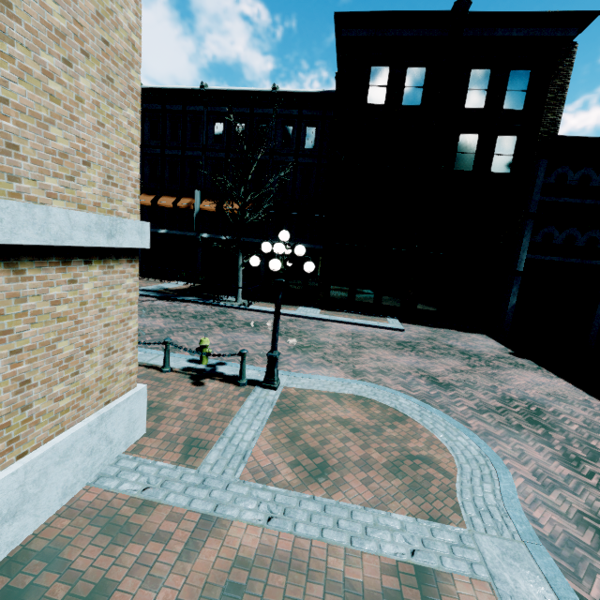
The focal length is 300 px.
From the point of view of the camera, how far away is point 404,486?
4.53m

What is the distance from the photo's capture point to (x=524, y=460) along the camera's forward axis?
564 cm

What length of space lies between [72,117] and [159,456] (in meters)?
4.63

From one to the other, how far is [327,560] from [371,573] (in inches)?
18.9

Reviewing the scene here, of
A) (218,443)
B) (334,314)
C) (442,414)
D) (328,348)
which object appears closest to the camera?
(218,443)

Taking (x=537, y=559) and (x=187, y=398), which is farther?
(x=187, y=398)

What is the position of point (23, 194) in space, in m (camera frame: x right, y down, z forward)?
(-2.66, -1.02, 2.89)

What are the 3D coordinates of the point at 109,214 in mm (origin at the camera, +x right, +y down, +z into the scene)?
(-2498, -1123, 3928)

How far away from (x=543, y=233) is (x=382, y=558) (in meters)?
17.2

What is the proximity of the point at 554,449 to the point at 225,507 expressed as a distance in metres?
6.56

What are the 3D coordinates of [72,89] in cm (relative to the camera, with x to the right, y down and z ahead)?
(-245, -227, 323)

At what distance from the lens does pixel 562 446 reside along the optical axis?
20.5 ft

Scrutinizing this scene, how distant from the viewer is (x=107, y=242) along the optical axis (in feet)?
12.5

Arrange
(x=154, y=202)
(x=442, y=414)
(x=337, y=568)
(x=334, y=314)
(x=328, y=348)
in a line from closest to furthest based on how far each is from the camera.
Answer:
(x=337, y=568) < (x=442, y=414) < (x=328, y=348) < (x=334, y=314) < (x=154, y=202)

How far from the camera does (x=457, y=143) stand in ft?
50.9

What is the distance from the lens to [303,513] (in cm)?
387

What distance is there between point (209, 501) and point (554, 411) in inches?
346

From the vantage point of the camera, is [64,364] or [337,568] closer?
[337,568]

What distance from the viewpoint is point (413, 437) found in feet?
19.7

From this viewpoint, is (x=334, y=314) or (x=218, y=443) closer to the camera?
(x=218, y=443)

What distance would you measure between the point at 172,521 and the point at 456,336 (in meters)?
14.8

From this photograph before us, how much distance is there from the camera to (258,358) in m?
9.35

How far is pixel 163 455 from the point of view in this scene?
4676mm
